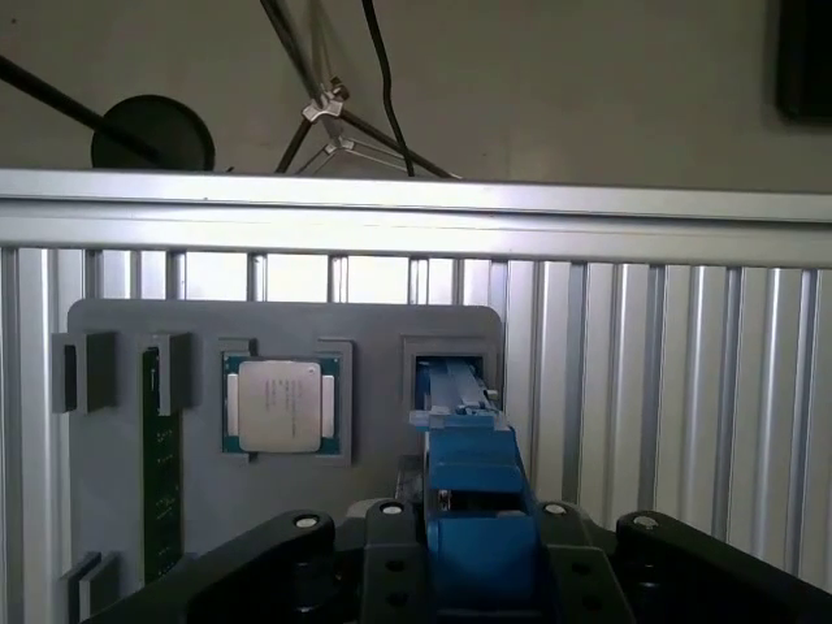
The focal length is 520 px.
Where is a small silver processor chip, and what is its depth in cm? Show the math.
Position in the image: (278, 390)
Endpoints: (278, 360), (278, 451)
Span in the image = 451 - 360 = 91 px
Real span ≈ 4.2 cm
Depth = focal length × real span / span in the image = 520 × 4.2 / 91 = 24.0 cm
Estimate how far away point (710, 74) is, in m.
1.092
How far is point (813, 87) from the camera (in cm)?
105.2
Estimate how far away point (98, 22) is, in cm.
101.1
